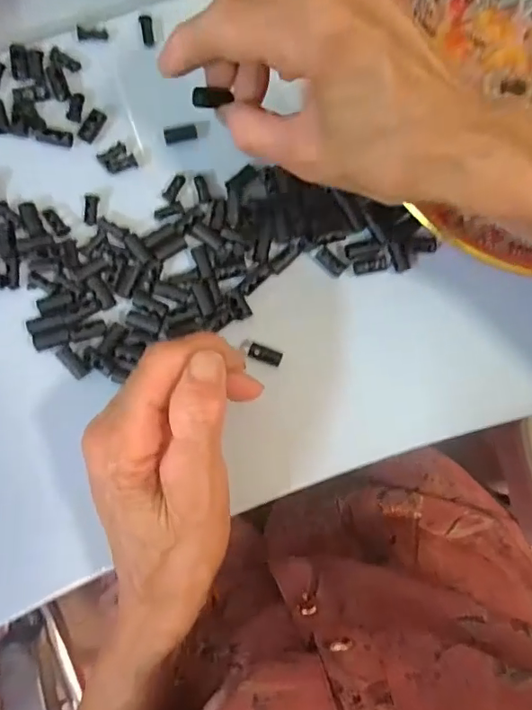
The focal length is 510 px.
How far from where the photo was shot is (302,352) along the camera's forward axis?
0.918 feet

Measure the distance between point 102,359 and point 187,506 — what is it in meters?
0.105

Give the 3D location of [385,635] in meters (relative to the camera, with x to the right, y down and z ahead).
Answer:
(0.059, 0.140, 0.255)

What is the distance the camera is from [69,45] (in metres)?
0.283

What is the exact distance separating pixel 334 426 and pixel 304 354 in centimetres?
4.2

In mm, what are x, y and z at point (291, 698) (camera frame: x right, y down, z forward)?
(11, 142, 211)

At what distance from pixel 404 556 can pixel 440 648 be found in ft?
0.486

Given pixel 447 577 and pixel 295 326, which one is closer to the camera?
pixel 295 326

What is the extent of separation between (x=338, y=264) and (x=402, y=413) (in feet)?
0.297

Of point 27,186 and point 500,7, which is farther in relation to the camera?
point 500,7

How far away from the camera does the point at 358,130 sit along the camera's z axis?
191 millimetres

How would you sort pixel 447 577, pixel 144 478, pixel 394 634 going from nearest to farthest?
pixel 144 478 < pixel 394 634 < pixel 447 577

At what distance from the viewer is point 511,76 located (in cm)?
30.3

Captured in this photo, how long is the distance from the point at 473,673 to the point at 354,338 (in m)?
0.167

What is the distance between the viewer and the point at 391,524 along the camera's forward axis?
16.19 inches

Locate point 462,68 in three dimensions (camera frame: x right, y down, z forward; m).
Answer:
(0.116, -0.170, 0.304)

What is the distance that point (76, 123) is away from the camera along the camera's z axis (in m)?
0.279

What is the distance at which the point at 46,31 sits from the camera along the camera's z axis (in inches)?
11.04

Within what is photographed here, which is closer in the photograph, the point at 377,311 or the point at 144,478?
the point at 144,478

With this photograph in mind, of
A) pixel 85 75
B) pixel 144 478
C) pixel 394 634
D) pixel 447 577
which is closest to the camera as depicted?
pixel 144 478

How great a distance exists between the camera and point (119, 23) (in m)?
0.286

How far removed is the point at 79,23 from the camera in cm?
28.3

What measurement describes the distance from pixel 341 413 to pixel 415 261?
0.319 ft
